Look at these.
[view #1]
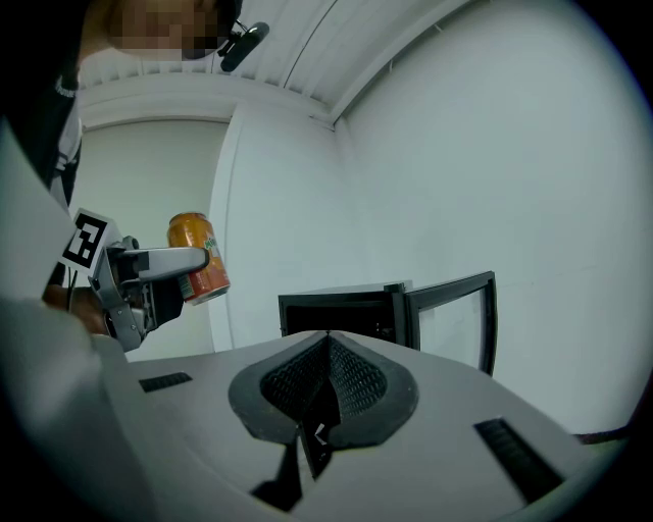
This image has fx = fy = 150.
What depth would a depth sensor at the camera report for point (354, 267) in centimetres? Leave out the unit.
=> 119.5
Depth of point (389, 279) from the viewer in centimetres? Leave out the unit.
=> 105.7
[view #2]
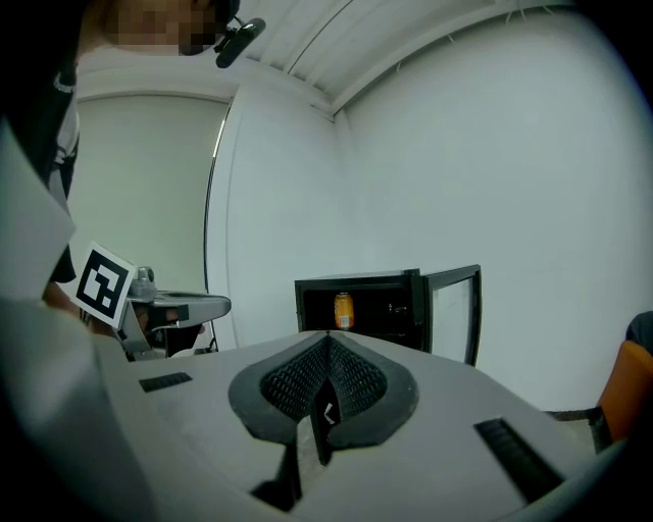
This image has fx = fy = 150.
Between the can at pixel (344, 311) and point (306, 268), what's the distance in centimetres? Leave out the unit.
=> 54.6
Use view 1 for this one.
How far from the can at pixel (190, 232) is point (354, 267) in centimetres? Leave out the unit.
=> 110.9
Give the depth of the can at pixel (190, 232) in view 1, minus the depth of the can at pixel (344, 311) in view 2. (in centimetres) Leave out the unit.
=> -34.3
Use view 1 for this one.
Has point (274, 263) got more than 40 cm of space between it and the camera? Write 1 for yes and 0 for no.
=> 1
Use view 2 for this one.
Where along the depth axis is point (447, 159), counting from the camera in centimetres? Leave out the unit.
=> 75.0
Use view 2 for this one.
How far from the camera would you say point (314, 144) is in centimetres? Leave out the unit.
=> 118.0
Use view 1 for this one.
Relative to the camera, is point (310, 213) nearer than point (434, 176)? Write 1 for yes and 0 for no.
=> 0
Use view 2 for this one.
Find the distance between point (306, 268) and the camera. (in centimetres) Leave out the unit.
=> 100.5
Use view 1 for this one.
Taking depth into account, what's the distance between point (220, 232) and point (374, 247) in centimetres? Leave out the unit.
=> 104.4
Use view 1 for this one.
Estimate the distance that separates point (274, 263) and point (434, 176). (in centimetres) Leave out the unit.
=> 111.3
